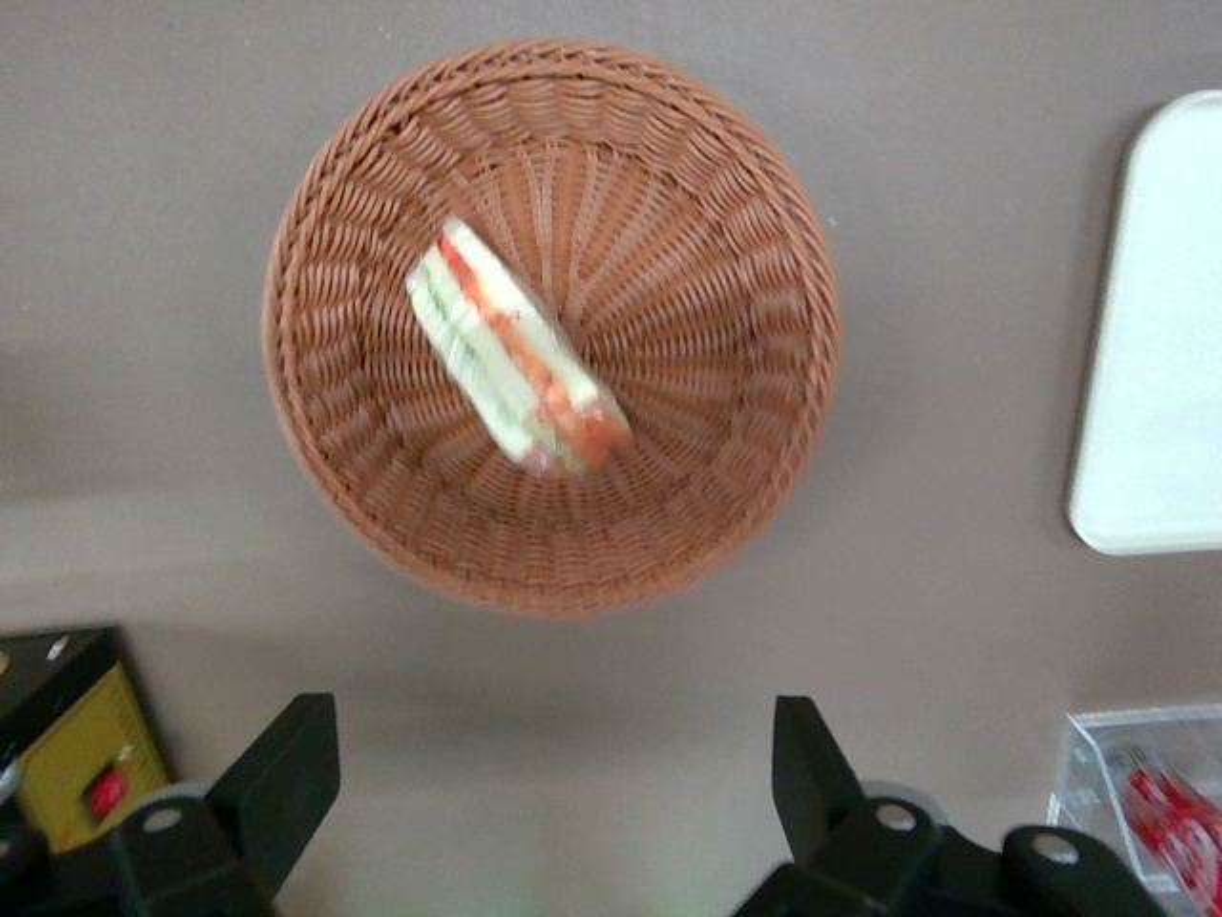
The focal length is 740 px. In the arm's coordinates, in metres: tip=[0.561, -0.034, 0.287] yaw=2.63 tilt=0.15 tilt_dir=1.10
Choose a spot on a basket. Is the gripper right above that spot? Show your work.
Basket: at (625, 191)
Spot straight below the gripper: (583, 468)
Gap right in the picture ≈ 0.022 m
Gap up in the picture ≈ 0.119 m
Picture right, in the arm's axes = (cos(yaw), sin(yaw)) = (cos(2.63), sin(2.63)) = (-0.872, 0.490)
Picture up, in the arm's axes = (-sin(yaw), cos(yaw)) = (-0.490, -0.872)
Move = gap right · picture right + gap up · picture up = 0.022 · (-0.872, 0.490) + 0.119 · (-0.490, -0.872) = (-0.077, -0.093) m
New position = tip + move = (0.561, -0.034) + (-0.077, -0.093) = (0.484, -0.127) m
Distance to move = √((-0.077)² + (-0.093)²) = 0.121 m
Lined up (within 0.02 m)? 0.121 ≥ 0.02, so no
